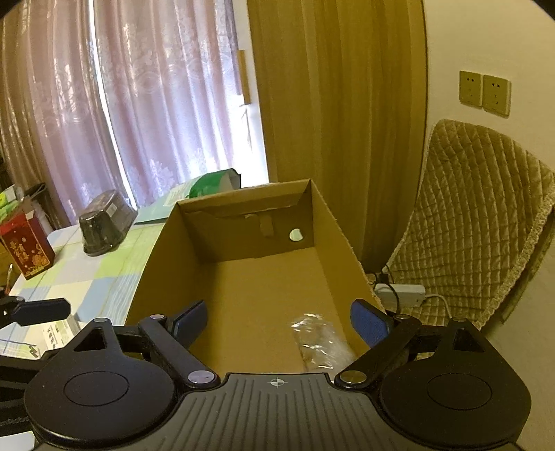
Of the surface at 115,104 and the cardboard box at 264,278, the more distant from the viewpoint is the surface at 115,104.
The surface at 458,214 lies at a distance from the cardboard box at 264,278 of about 490 mm.
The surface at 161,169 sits 1394 mm from the camera.
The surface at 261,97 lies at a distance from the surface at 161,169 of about 1058 mm.
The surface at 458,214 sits 518 mm from the camera.
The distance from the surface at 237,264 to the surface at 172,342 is 362 mm.
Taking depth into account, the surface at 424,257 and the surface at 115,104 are 1633 mm apart.
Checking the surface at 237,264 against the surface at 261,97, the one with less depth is the surface at 237,264.
